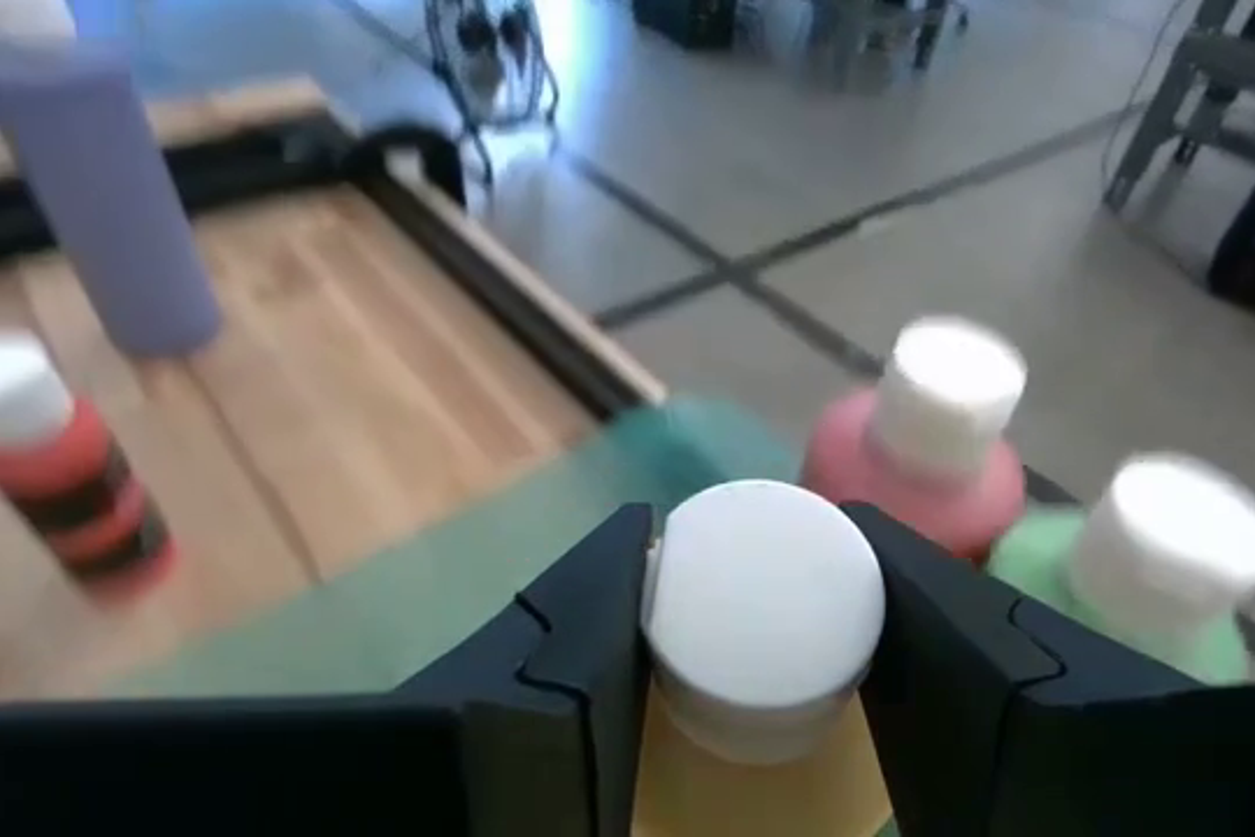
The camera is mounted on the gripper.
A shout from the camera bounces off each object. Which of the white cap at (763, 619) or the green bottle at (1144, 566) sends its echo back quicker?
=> the white cap
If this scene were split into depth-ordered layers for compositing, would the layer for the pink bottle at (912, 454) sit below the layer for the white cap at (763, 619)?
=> yes
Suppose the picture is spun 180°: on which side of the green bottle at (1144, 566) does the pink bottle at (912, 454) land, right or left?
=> right
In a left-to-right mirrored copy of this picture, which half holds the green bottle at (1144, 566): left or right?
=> left
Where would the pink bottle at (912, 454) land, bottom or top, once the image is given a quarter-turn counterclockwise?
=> top
